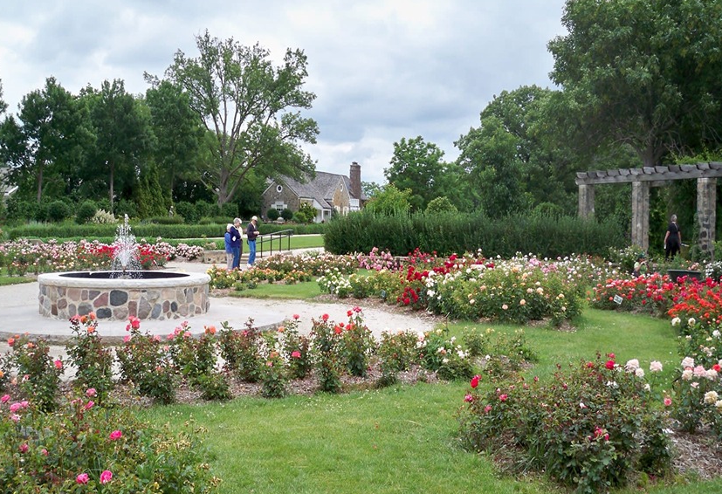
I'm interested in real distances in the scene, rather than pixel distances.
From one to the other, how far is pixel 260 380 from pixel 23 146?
4187 cm

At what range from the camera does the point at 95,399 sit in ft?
15.7

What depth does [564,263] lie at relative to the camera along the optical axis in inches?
565

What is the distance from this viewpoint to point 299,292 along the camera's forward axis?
1312cm

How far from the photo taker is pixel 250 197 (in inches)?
2200

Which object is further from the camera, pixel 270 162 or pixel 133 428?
pixel 270 162

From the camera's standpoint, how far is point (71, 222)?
32162 millimetres

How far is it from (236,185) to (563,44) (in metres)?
28.7

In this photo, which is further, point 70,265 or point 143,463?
point 70,265

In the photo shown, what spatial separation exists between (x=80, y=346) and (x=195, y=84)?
151ft

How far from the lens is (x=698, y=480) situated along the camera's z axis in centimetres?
374

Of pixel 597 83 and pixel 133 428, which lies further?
pixel 597 83

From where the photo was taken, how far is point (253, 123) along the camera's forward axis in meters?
49.3

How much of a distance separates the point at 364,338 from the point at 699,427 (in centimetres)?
294

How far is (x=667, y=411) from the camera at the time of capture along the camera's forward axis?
441 cm

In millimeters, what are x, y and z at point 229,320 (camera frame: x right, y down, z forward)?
(-1792, 1004, 8787)

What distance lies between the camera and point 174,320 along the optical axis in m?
8.84

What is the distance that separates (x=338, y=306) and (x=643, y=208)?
1278 centimetres

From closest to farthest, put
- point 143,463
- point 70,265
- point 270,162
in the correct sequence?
point 143,463 → point 70,265 → point 270,162

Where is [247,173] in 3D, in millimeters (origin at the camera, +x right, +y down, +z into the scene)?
(-9815, -6376, 55919)

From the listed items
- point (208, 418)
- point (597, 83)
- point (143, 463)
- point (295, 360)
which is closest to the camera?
point (143, 463)

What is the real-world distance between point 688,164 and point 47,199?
34.8 metres

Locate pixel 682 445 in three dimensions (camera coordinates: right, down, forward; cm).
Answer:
(209, 129, 417)
